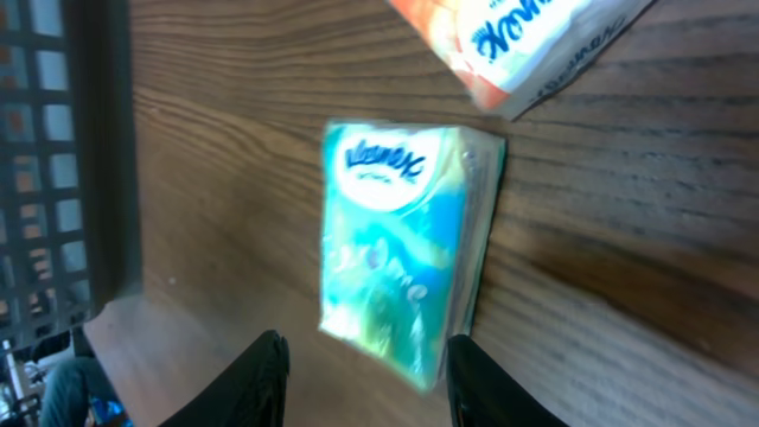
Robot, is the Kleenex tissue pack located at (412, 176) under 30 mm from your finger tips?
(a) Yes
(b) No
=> b
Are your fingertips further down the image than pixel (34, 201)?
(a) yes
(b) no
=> a
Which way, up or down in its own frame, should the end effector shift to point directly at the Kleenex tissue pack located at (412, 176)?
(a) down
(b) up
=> b
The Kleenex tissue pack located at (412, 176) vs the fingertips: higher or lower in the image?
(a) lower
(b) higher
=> b
